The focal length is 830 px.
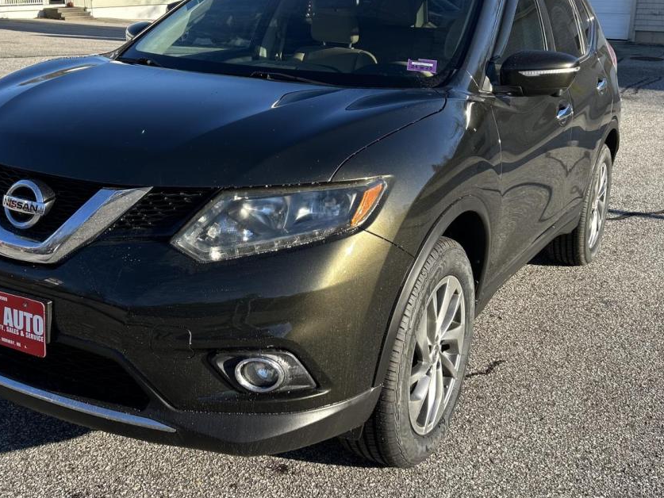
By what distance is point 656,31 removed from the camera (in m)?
22.8

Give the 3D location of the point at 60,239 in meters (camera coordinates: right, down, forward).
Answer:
(-0.78, -0.03, 2.34)

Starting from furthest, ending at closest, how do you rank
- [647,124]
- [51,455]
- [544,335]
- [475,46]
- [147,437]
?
[647,124], [544,335], [475,46], [51,455], [147,437]

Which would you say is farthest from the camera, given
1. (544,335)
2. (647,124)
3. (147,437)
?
(647,124)

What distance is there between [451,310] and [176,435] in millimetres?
1133

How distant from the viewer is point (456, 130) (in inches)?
117

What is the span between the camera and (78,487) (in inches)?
107

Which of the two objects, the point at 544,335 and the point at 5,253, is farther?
the point at 544,335

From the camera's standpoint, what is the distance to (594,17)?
5304 millimetres

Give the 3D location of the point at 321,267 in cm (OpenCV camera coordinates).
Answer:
(-3, 5, 234)

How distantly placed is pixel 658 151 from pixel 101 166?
780cm

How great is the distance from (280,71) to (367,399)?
1.48 meters

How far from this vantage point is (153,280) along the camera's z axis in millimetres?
2274

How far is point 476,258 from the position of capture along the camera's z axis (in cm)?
329

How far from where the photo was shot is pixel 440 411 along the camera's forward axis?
3.08 metres

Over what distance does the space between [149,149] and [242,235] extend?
412 mm

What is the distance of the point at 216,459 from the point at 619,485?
1380 millimetres

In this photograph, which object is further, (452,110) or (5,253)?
(452,110)

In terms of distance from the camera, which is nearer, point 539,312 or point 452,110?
point 452,110

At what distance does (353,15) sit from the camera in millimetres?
3683

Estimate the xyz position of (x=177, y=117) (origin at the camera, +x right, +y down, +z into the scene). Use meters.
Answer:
(-0.51, -0.43, 2.68)

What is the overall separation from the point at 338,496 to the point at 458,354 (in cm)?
71

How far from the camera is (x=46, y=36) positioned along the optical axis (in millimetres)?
22488
